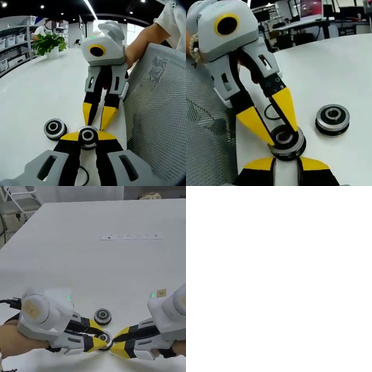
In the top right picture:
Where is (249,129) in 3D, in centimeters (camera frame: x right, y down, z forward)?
(-4.7, 5.7, 18.0)

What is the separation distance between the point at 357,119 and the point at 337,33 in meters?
1.899

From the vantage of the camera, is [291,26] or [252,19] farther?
[291,26]

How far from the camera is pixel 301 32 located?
84.71 inches

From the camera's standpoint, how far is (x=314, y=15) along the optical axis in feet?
1.842

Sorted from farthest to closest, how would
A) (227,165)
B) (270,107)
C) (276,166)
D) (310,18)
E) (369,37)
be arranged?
(310,18), (369,37), (270,107), (227,165), (276,166)

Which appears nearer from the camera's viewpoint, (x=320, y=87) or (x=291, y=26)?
(x=320, y=87)

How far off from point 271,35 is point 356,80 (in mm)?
3717

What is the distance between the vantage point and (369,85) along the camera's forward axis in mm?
176

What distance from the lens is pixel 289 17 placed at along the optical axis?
159.33 inches

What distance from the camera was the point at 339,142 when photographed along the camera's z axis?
119 mm

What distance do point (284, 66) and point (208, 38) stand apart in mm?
253

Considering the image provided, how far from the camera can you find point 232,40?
12.7 cm

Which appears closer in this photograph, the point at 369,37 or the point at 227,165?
the point at 227,165

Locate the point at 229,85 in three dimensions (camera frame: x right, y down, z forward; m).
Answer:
(-0.059, -0.009, 0.135)

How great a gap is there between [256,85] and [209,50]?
0.592 ft

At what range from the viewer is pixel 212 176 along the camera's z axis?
0.114 metres

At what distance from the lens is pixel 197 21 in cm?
10.1

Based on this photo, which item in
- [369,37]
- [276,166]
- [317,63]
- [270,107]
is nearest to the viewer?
[276,166]

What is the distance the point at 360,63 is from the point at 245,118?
0.284 m

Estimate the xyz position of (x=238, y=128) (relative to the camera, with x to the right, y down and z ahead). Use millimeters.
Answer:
(-68, 59, 187)

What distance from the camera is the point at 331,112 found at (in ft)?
0.451

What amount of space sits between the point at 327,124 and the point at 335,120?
0.43 inches
